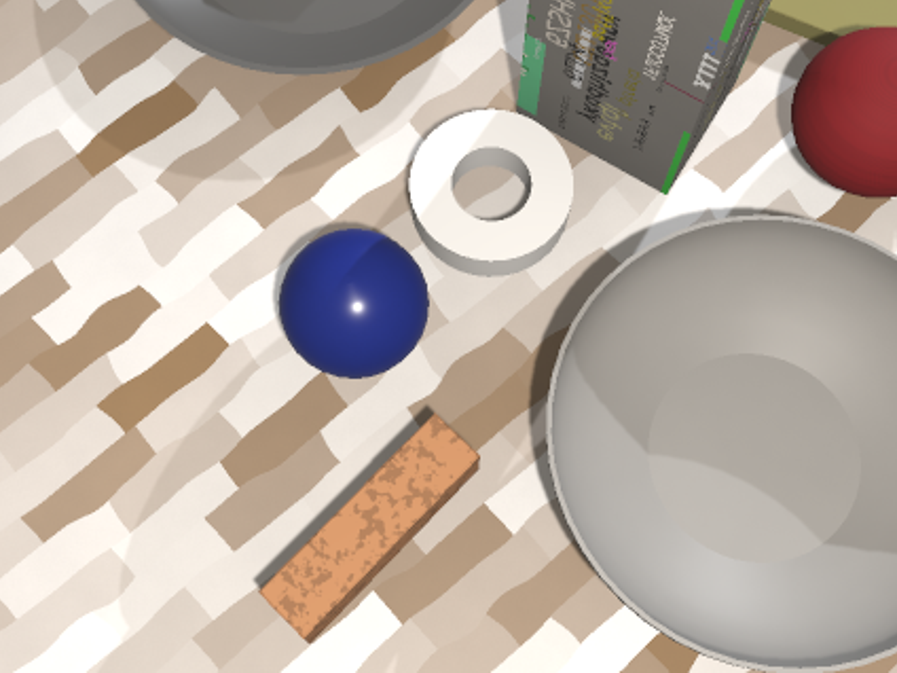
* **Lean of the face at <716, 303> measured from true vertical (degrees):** 58 degrees
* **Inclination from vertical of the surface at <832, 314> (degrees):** 56 degrees
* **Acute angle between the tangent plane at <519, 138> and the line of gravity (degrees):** 90 degrees
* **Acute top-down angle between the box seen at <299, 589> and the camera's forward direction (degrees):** 43 degrees
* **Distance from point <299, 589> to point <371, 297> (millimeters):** 106 mm
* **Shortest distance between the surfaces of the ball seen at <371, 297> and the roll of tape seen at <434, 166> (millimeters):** 15 mm
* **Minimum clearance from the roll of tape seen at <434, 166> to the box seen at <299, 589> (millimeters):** 65 mm
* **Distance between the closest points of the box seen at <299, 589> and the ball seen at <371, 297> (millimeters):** 24 mm
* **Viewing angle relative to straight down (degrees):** 17 degrees
